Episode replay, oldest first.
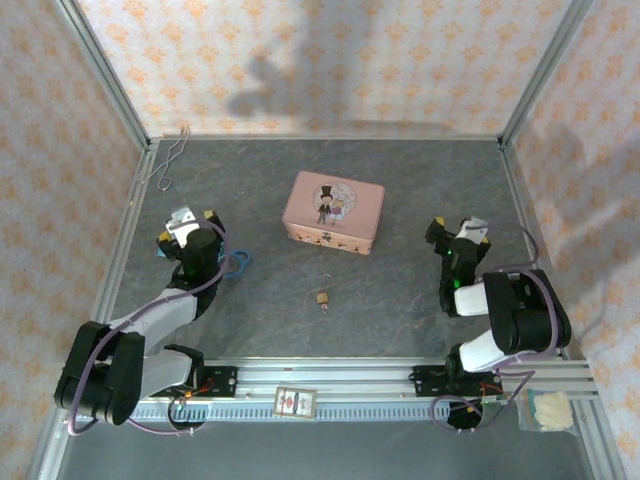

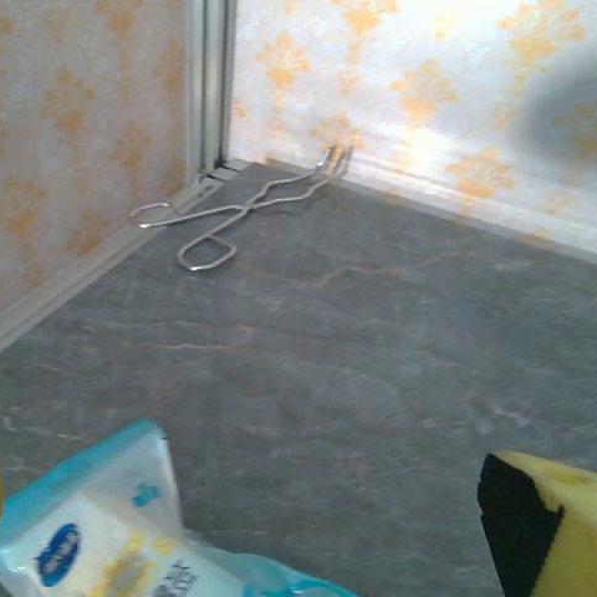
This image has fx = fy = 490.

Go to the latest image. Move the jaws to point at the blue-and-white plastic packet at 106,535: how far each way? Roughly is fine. left by 0.05 m and down by 0.11 m
